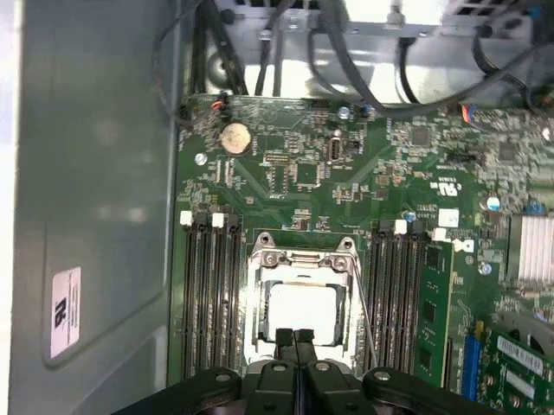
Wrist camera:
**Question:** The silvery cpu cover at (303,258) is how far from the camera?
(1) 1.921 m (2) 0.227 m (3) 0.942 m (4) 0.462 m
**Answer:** 2

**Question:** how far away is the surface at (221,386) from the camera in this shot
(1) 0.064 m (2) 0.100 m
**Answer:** 2

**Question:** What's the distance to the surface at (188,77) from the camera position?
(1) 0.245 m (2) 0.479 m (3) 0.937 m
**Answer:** 1

